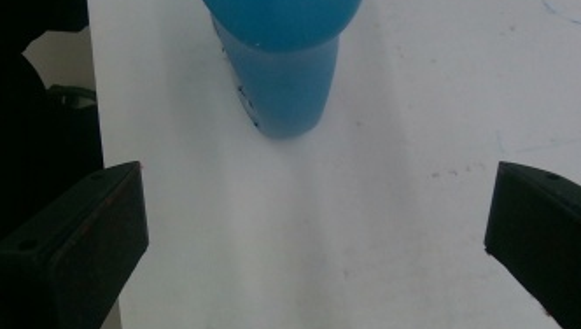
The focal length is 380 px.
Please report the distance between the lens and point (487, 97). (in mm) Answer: 246 millimeters
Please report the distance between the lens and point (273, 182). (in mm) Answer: 239 millimeters
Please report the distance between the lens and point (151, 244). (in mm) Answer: 235 millimeters
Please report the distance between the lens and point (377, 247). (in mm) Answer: 234 millimeters
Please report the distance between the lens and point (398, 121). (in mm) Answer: 243 millimeters
